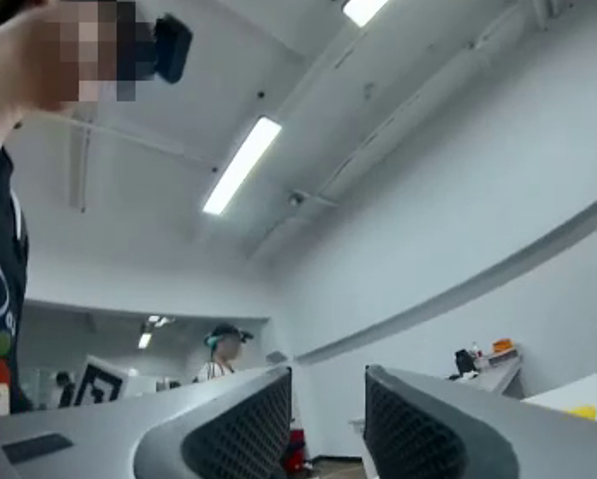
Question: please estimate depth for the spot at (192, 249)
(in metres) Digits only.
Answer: 3.68

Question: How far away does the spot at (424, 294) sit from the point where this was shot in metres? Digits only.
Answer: 2.23

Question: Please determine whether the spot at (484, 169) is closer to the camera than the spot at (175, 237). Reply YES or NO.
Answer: YES

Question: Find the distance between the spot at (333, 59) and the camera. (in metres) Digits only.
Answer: 1.88

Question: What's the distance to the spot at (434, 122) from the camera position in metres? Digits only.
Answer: 2.37

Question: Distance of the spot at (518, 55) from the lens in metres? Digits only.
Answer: 1.66

